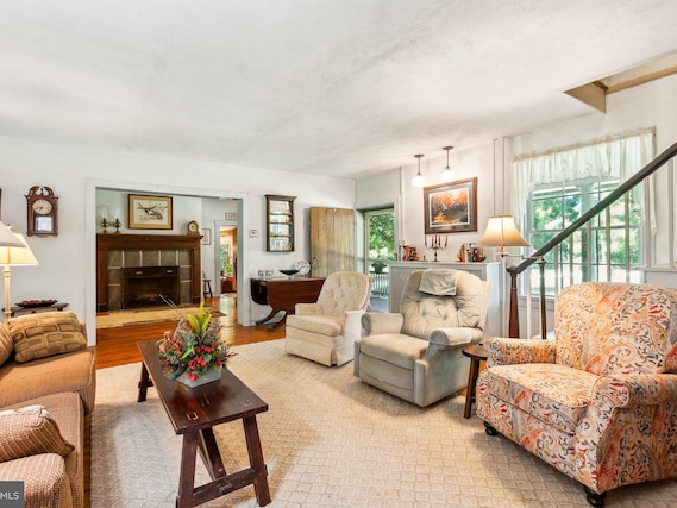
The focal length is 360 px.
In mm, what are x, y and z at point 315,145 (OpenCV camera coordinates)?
(-277, -1288, 4292)

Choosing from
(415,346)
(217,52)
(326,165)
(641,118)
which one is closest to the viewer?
(217,52)

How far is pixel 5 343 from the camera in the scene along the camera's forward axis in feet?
6.95

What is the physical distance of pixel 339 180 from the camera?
20.5 ft

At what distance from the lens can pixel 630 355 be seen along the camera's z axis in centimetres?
189

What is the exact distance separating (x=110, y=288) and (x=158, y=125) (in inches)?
190

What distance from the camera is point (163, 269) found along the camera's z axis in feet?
24.5

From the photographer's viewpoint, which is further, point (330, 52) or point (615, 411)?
point (330, 52)

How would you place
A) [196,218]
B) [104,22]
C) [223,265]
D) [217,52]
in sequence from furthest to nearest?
[223,265], [196,218], [217,52], [104,22]

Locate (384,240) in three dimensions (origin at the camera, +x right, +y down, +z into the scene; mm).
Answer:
(789, -227, 6293)

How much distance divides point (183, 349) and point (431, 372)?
1.59m

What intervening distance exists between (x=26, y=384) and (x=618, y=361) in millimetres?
3048

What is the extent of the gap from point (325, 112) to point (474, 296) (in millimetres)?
2031

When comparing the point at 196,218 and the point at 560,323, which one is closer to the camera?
the point at 560,323

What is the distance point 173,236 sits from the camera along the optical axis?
743cm

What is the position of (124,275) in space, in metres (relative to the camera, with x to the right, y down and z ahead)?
(-4.30, 0.43, 7.05)

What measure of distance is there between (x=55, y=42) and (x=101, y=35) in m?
0.31

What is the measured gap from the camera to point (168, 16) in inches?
72.2

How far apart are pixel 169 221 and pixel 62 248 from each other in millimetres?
3514

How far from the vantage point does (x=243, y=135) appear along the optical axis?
3.82 m

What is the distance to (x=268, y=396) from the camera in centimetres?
272

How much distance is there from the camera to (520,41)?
7.21 ft
